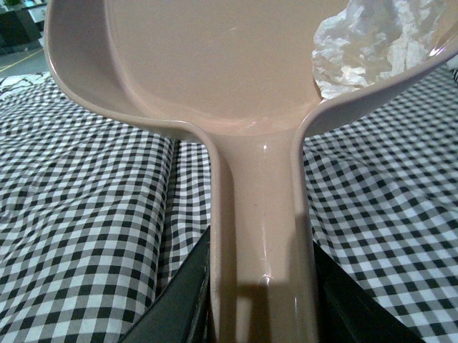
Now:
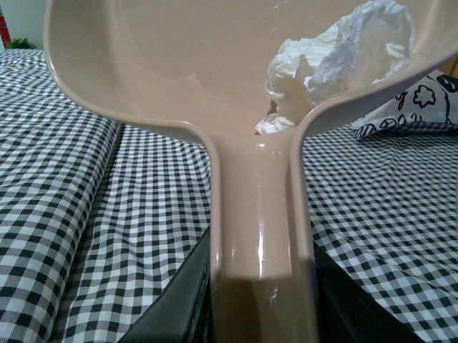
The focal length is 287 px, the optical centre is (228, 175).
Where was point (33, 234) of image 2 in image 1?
[117, 247]
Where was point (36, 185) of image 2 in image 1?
[111, 192]
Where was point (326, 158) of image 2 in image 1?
[416, 113]
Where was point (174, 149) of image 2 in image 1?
hidden
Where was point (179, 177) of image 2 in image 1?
hidden
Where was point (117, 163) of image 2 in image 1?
[181, 153]
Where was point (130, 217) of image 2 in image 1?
[205, 211]
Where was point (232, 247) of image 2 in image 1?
moved
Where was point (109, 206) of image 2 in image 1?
[182, 201]
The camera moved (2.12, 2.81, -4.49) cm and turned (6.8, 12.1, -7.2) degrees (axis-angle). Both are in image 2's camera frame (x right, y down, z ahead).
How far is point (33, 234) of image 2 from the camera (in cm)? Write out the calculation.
Match in image 1: (117, 247)
Lens distortion: small
With the camera's turn undone = (117, 247) rotated by (-6.8, -12.1, 7.2) degrees = (21, 275)
Disparity in y = 275 − 234 = 41 px
Pixels from centre = 275 − 175 = 100 px
Depth = (focal length × move down − pixels from centre × move ahead) / disparity = (287 × 2.81 − 100 × (-4.49)) / 41 = (806.47 − (-449)) / 41 = 1255.47 / 41 = 30.6 cm
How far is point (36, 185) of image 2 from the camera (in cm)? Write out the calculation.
Match in image 1: (111, 192)
Lens distortion: small
With the camera's turn undone = (111, 192) rotated by (-6.8, -12.1, 7.2) degrees = (27, 210)
Disparity in y = 210 − 185 = 25 px
Pixels from centre = 210 − 175 = 35 px
Depth = (focal length × move down − pixels from centre × move ahead) / disparity = (287 × 2.81 − 35 × (-4.49)) / 25 = (806.47 − (-157.15)) / 25 = 963.62 / 25 = 38.5 cm
